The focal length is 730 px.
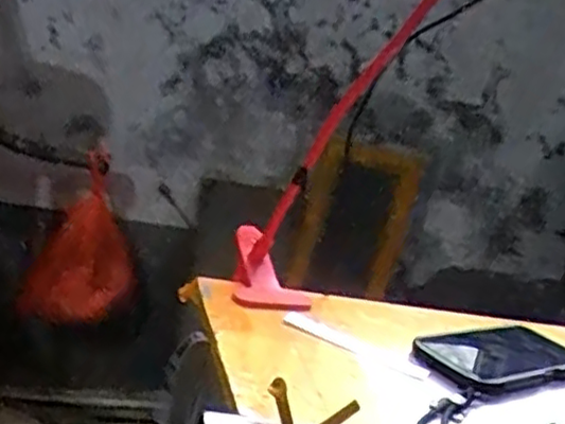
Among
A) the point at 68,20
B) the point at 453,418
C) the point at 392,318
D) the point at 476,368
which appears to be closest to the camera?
the point at 453,418

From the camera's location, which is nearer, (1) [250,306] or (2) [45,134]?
(1) [250,306]

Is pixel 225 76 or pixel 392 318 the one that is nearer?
pixel 392 318

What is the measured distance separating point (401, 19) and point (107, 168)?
68.2 cm

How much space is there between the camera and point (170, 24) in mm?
1538

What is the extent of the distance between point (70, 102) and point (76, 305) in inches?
16.87

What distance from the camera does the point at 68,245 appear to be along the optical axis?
151.5cm

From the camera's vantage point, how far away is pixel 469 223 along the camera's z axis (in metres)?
1.632

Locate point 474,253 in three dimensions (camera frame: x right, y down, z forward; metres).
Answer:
(0.435, 0.095, 1.668)

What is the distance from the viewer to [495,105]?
158.4 cm

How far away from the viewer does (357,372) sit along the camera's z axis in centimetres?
54.3

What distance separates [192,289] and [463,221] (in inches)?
44.91

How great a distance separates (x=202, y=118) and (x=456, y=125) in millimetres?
566

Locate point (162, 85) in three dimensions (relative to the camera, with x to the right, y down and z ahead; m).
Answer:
(-0.265, -0.280, 1.604)

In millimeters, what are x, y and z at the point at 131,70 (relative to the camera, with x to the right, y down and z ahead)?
(-322, -303, 1550)

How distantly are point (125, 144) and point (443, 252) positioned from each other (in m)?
0.811

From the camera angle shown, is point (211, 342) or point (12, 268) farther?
point (12, 268)

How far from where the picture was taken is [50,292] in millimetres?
1504

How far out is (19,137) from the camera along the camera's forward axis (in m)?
1.491

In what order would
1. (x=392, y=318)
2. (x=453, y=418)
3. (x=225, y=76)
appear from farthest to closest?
(x=225, y=76)
(x=392, y=318)
(x=453, y=418)

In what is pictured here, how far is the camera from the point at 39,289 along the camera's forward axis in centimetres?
149.5

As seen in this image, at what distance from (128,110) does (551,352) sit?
1.134m

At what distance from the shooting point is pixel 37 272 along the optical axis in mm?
1497
